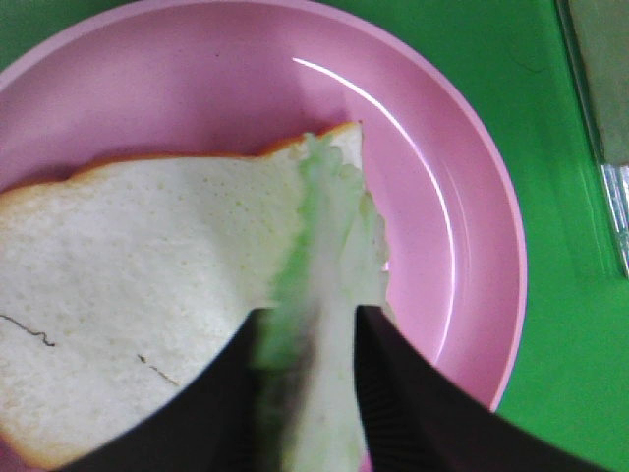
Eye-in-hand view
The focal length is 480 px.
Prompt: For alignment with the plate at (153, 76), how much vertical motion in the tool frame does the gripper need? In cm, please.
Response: up by 5.8 centimeters

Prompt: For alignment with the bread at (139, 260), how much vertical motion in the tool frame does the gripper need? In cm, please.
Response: up by 0.5 centimeters

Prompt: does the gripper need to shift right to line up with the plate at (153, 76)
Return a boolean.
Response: false

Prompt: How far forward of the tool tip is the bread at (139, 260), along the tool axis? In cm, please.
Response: 3.7 centimeters

